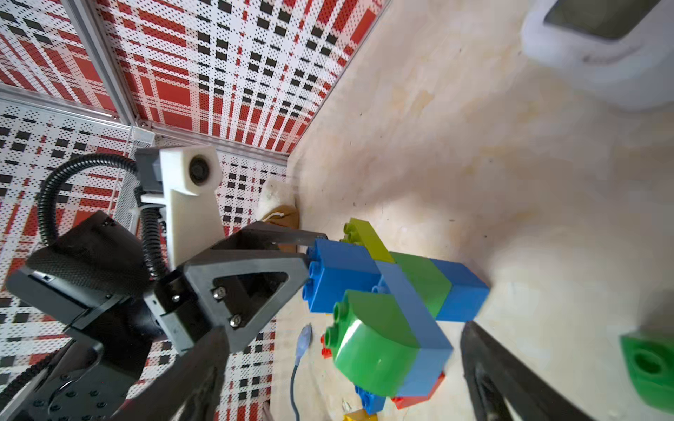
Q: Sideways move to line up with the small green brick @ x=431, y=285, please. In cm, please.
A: It's 6.4 cm to the right.
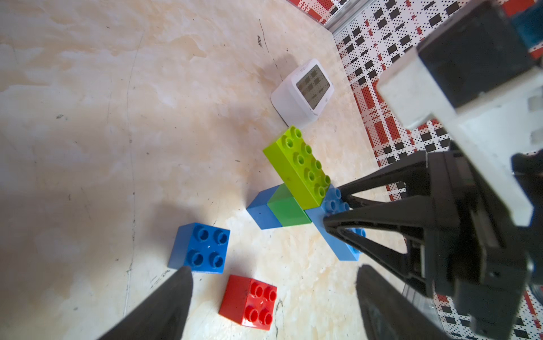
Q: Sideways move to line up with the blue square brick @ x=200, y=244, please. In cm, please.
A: It's 5.5 cm to the left.
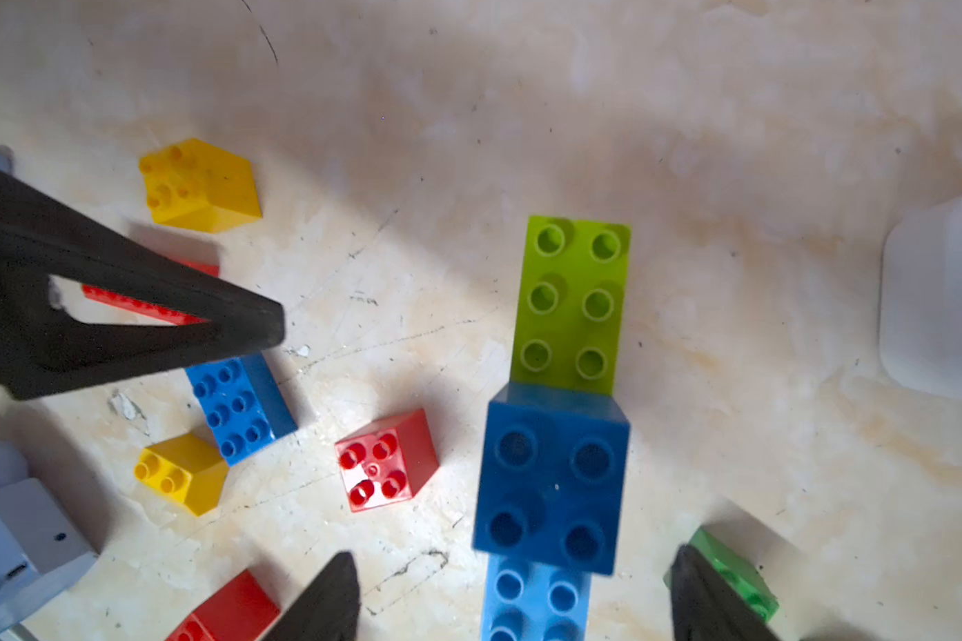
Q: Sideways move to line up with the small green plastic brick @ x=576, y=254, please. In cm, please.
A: It's 2.0 cm to the right.
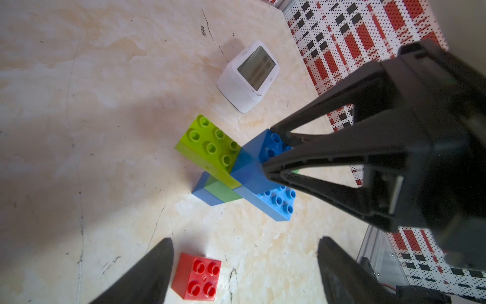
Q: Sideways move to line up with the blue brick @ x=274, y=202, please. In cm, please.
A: It's 2.6 cm to the right.
